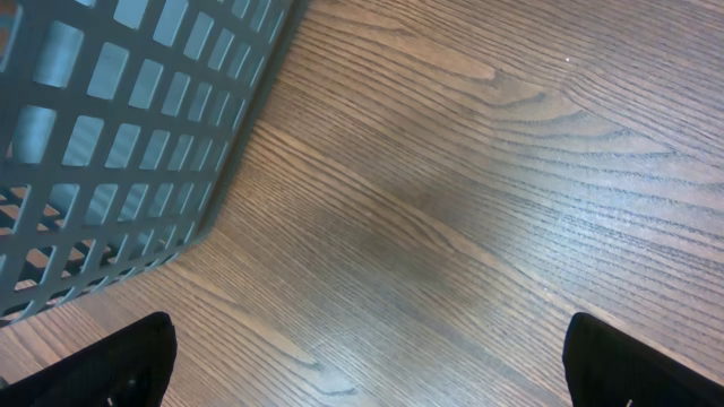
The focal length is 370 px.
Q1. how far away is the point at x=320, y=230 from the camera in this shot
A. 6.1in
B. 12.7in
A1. B

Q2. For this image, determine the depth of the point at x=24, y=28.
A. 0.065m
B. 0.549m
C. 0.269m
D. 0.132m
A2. D

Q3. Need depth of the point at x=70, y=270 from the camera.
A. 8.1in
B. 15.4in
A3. A

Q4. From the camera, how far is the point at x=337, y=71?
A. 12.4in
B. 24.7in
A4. A

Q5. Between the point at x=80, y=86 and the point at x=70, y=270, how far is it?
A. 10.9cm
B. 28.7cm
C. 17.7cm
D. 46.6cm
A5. A

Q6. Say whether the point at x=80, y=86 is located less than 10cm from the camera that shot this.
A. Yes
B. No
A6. B

